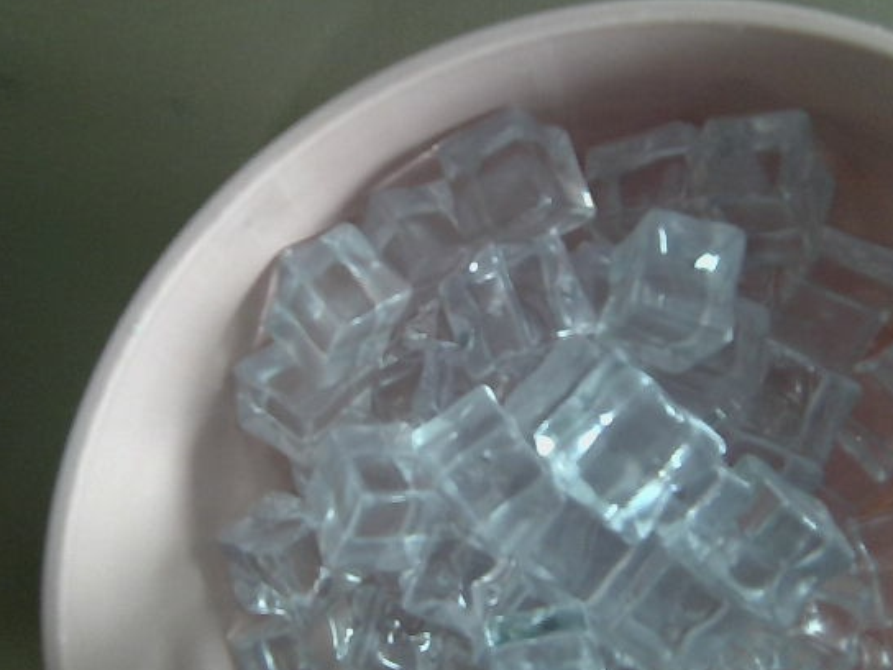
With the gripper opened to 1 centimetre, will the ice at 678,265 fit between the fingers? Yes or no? No.
